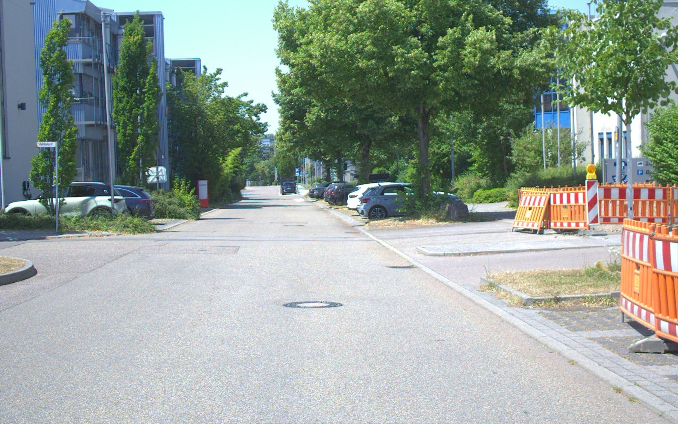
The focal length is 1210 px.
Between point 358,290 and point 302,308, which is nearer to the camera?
point 302,308

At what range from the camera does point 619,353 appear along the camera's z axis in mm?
11070

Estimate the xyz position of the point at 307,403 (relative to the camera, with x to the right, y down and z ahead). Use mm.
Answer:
(-219, 1437, 8941)

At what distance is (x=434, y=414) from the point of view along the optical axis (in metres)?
8.49

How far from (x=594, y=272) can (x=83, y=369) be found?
9.99 metres

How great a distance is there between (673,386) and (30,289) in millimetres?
12221

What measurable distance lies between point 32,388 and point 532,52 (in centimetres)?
3245

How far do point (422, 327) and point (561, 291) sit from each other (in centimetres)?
270

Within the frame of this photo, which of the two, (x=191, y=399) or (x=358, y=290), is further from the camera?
(x=358, y=290)

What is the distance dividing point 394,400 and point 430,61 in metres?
30.3

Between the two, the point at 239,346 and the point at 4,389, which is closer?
the point at 4,389

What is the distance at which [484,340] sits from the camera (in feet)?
40.8

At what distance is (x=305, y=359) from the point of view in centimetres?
1126

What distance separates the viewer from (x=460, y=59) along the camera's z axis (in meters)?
38.6

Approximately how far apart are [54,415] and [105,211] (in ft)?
106

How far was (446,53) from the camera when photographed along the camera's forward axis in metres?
40.0

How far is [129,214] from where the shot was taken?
1570 inches

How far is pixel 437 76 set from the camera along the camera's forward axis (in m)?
39.4

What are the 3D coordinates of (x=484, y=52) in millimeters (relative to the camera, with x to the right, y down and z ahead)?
(4650, -4862, 38103)

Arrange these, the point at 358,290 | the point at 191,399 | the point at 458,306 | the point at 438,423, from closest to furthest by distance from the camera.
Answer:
the point at 438,423 < the point at 191,399 < the point at 458,306 < the point at 358,290

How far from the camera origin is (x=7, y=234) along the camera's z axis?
37185mm

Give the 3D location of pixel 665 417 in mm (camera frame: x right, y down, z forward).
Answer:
(2207, 1396, 8133)

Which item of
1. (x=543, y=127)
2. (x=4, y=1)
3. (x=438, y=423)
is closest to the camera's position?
(x=438, y=423)
